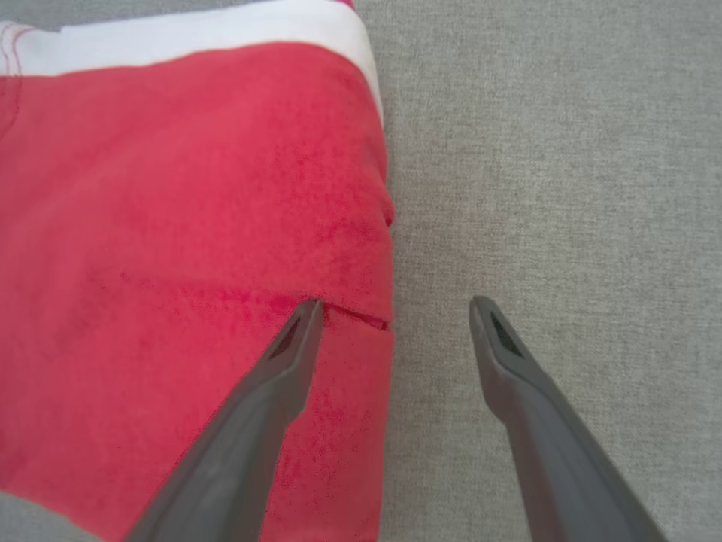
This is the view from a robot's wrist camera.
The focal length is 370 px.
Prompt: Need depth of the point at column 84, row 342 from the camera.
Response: About 4.8 in.

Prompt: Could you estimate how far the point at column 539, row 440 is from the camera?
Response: About 2.4 in.

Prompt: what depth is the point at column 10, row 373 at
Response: About 5.1 in.

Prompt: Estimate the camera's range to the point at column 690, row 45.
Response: About 5.2 in.

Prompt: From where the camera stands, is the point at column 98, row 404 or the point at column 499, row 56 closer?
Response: The point at column 98, row 404.

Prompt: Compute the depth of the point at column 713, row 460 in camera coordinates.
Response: About 4.3 in.

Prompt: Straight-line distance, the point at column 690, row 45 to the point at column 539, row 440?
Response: About 6.7 in.

